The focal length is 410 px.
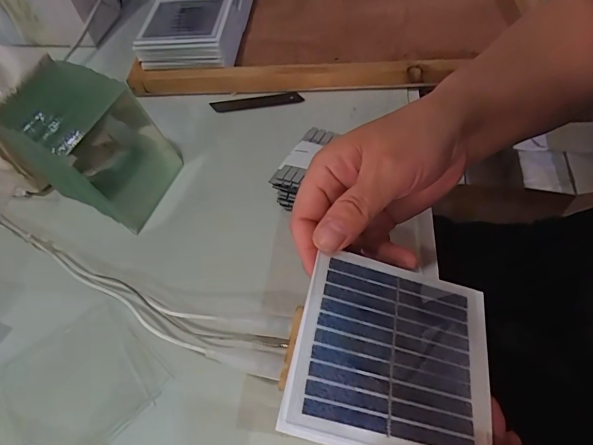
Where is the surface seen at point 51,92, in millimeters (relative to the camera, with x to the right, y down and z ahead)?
(-217, -115, 366)

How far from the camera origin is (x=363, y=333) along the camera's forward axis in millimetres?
202

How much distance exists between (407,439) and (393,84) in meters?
0.371

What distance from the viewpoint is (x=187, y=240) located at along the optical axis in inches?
14.48

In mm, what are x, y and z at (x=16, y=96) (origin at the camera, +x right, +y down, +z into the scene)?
(-238, -107, 352)

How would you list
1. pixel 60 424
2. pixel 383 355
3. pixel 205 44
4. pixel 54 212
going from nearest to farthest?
pixel 383 355
pixel 60 424
pixel 54 212
pixel 205 44

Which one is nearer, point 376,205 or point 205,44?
point 376,205

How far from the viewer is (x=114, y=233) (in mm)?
370

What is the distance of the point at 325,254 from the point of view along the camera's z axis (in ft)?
0.727

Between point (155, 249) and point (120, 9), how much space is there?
1.418 feet

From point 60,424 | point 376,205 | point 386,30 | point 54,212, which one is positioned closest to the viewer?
point 376,205

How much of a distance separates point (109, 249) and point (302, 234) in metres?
0.215

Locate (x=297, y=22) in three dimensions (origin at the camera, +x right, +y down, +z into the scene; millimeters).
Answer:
(1, -270, 558)

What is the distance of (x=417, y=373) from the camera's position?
197 millimetres

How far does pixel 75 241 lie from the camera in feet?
1.218

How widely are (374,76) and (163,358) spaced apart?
0.347 metres

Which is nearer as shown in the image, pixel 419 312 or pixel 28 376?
pixel 419 312

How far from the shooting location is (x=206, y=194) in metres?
0.403

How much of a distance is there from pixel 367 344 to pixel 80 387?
0.708 ft

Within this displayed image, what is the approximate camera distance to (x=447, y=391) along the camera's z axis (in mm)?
195

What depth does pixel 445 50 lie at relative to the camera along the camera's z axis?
47.2 cm

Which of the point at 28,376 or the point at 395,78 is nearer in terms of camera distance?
the point at 28,376

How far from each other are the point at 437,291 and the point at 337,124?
0.267 meters
